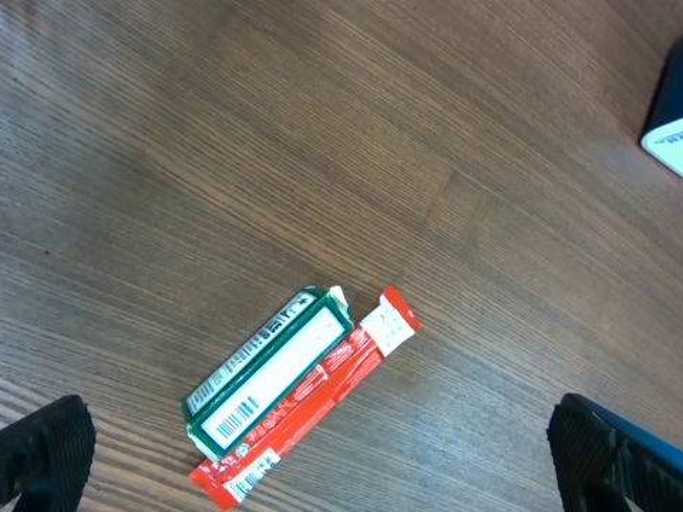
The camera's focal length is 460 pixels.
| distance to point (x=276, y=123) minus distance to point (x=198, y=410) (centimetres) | 4.4 |
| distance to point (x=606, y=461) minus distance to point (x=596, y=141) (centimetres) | -27.8 |
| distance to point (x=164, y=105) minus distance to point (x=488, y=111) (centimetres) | -8.0 |
